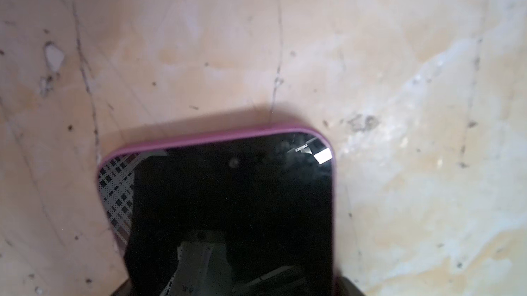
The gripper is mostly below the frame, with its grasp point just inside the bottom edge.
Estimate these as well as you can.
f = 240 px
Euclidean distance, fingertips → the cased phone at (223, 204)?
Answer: roughly 42 mm
